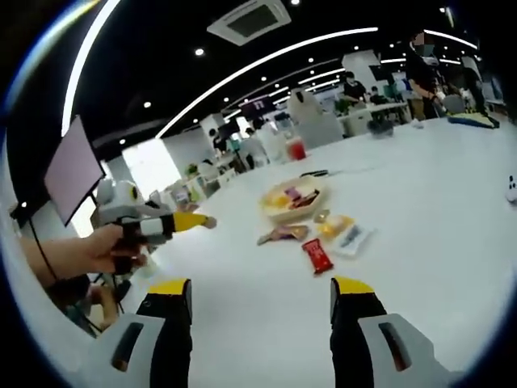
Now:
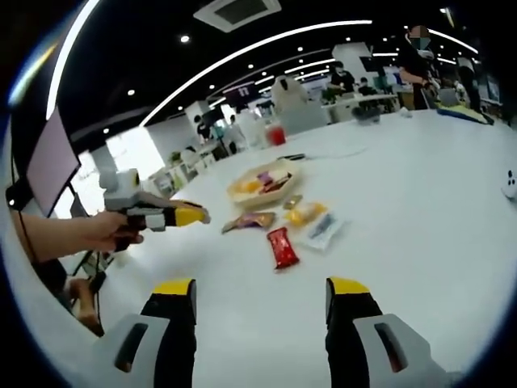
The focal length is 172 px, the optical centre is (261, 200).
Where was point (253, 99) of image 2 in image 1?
[267, 112]
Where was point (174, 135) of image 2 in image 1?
[190, 147]
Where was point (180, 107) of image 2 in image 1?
[195, 120]
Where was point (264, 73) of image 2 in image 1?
[277, 85]
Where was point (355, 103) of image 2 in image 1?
[368, 114]
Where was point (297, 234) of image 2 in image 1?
[329, 244]
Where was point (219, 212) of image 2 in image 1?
[251, 225]
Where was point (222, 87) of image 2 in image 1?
[236, 100]
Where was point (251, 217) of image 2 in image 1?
[285, 230]
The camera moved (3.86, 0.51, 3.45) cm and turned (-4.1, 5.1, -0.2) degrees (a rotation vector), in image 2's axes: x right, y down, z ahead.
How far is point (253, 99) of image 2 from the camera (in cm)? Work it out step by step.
Match in image 1: (267, 112)
Lens distortion: too large to triangulate
Depth by eye ~ 265.8 cm
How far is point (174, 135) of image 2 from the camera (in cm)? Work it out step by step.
Match in image 1: (190, 147)
Lens distortion: too large to triangulate
Depth by eye ~ 490.5 cm
